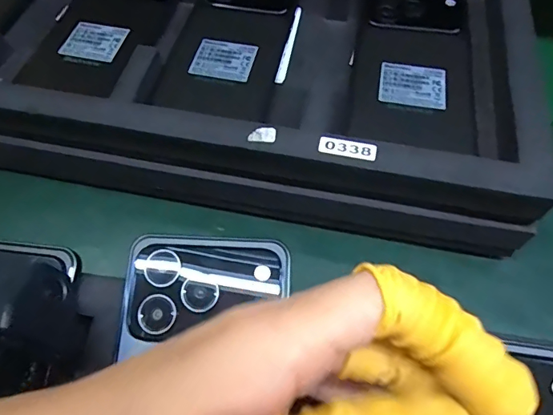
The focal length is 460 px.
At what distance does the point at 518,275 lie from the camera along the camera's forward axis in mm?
302

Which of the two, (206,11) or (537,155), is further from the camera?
(206,11)

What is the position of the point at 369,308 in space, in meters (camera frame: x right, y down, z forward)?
(0.023, 0.025, 0.119)

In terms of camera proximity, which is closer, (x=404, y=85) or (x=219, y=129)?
(x=219, y=129)

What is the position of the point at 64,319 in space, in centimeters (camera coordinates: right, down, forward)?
(-7.9, 4.1, 16.9)

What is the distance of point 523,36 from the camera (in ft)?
0.98

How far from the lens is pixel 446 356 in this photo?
0.400ft

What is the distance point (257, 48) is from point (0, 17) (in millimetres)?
208

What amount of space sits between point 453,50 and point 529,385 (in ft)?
0.82

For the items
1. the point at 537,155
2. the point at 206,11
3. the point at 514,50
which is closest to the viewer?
the point at 537,155

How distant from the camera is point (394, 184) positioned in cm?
27.6

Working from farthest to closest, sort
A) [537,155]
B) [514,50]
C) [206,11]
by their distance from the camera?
[206,11], [514,50], [537,155]

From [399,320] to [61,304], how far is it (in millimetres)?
122

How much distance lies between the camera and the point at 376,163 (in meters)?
0.25

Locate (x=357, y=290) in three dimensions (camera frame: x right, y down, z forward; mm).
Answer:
(20, 21, 121)

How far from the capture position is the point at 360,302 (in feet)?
0.39

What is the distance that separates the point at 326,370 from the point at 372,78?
8.92 inches

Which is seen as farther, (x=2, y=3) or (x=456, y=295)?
(x=2, y=3)

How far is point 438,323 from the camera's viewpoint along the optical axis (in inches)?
4.78

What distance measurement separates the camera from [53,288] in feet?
0.56

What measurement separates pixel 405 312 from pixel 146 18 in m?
0.30

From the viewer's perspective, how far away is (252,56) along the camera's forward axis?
0.31 m

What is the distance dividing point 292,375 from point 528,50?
27.6 cm
